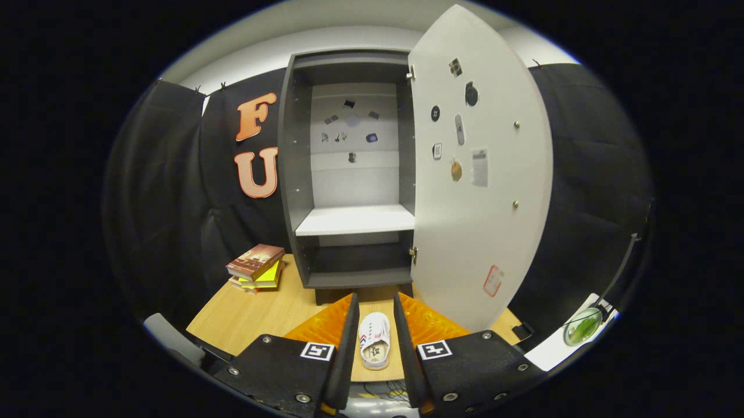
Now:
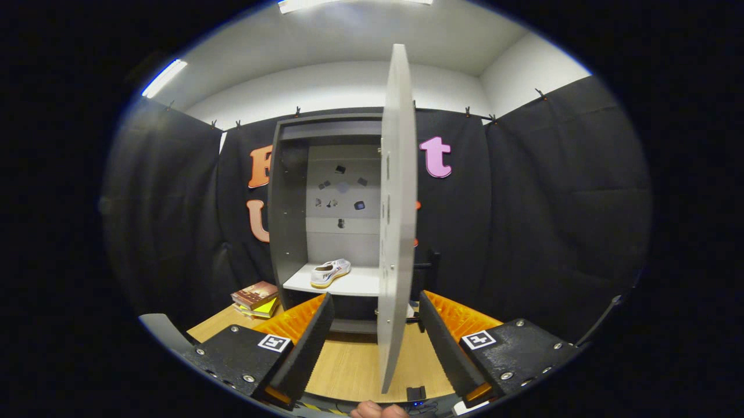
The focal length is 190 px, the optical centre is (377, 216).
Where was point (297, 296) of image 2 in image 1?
[309, 249]
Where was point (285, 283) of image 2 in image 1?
[297, 229]
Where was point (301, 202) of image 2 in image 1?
[306, 139]
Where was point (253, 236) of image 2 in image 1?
[244, 194]
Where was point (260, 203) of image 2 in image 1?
[251, 155]
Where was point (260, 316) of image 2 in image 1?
[265, 287]
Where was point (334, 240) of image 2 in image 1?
[345, 177]
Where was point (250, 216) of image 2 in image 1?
[239, 171]
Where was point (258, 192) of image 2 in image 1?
[249, 143]
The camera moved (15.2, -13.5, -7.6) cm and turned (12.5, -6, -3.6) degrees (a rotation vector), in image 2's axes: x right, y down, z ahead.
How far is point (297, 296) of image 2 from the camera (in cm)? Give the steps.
Match in image 1: (309, 249)
Lens distortion: too large to triangulate
Depth by eye ≈ 68.7 cm
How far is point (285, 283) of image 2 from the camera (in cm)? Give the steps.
Match in image 1: (297, 229)
Lens distortion: too large to triangulate
Depth by eye ≈ 58.9 cm
